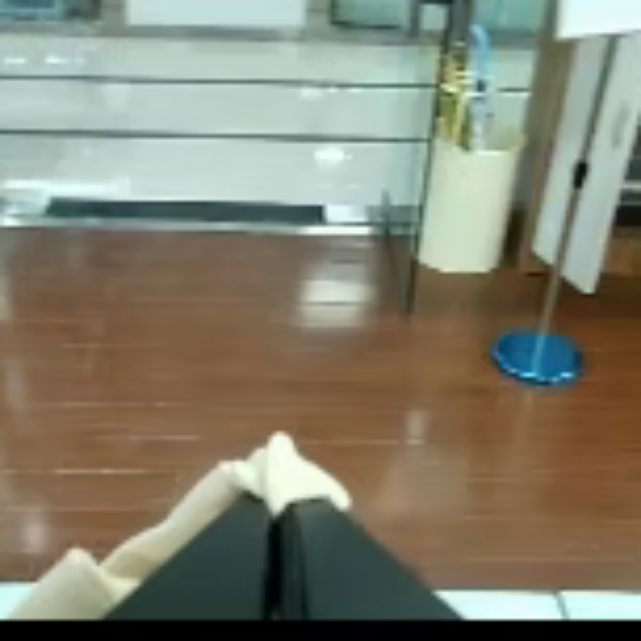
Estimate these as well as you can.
The distance between the lens and the spot at (x=228, y=219) is 2.38 metres.
The distance between the lens and the spot at (x=169, y=73) is 2.20 metres.
The distance between the lens and the spot at (x=73, y=39) is 2.15 metres.
The distance between the lens and the spot at (x=362, y=165) is 2.35 metres.
The distance between the lens and the spot at (x=467, y=161) is 2.17 metres.
The distance between the lens and the spot at (x=400, y=207) is 2.41 metres.
